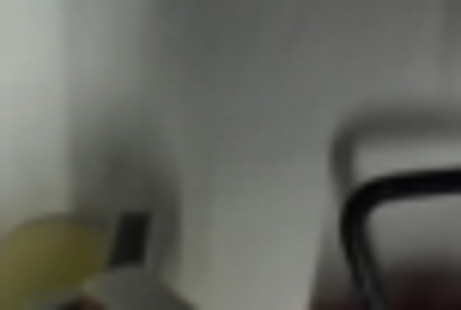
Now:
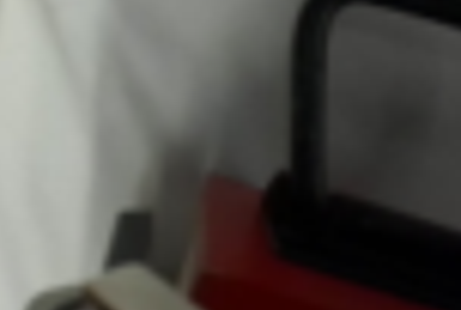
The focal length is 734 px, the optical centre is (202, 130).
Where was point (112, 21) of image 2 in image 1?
out of view
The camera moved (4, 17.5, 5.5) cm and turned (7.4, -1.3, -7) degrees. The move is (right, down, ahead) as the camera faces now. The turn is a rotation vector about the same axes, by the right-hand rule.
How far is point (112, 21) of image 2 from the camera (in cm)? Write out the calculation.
In image 1: out of view, so can't triangulate
Depth by eye: about 20.7 cm
